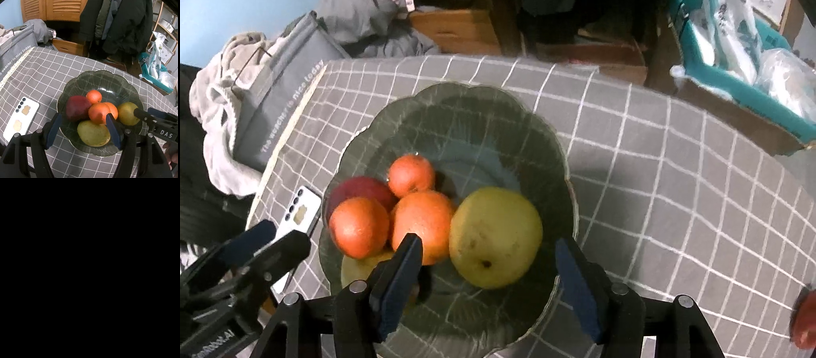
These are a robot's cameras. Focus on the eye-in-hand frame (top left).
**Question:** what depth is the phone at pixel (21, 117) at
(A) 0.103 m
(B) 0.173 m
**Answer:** B

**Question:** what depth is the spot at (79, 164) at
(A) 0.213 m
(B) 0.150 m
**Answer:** B

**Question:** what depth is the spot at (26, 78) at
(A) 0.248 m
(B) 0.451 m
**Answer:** A

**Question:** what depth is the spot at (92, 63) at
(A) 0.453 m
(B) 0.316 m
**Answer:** B

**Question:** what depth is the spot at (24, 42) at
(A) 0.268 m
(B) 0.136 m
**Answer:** A

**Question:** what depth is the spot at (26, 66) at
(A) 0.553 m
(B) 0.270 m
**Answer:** B

